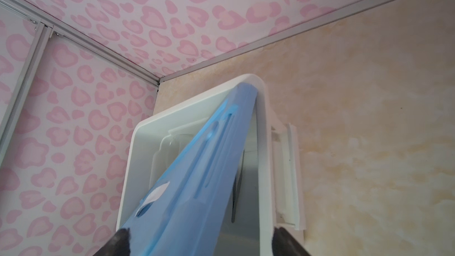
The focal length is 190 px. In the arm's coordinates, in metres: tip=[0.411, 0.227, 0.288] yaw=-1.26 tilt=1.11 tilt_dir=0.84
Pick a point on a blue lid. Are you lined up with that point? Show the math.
Blue lid: at (195, 195)
Where the gripper would land if lowered straight down: (332, 225)
Gap right in the picture ~ -0.025 m
Gap up in the picture ~ 0.024 m
Picture right, in the arm's axes = (cos(yaw), sin(yaw)) = (cos(-1.26), sin(-1.26)) = (0.306, -0.952)
Picture up, in the arm's axes = (-sin(yaw), cos(yaw)) = (0.952, 0.306)
Move = gap right * picture right + gap up * picture up = -0.025 * (0.306, -0.952) + 0.024 * (0.952, 0.306) = (0.015, 0.031) m
New position = tip + move = (0.411, 0.227) + (0.015, 0.031) = (0.426, 0.258) m
Length of the move = sqrt(0.015**2 + 0.031**2) = 0.034 m
Lined up (within 0.02 m)? 0.034 >= 0.02, so no
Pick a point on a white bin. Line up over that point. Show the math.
White bin: at (262, 166)
Where the gripper would land if lowered straight down: (332, 225)
Gap right in the picture ~ -0.011 m
Gap up in the picture ~ 0.054 m
Picture right, in the arm's axes = (cos(yaw), sin(yaw)) = (cos(-1.26), sin(-1.26)) = (0.306, -0.952)
Picture up, in the arm's axes = (-sin(yaw), cos(yaw)) = (0.952, 0.306)
Move = gap right * picture right + gap up * picture up = -0.011 * (0.306, -0.952) + 0.054 * (0.952, 0.306) = (0.048, 0.027) m
New position = tip + move = (0.411, 0.227) + (0.048, 0.027) = (0.459, 0.254) m
Length of the move = sqrt(0.048**2 + 0.027**2) = 0.055 m
Lined up to begin with (within 0.02 m)? 0.055 >= 0.02, so no
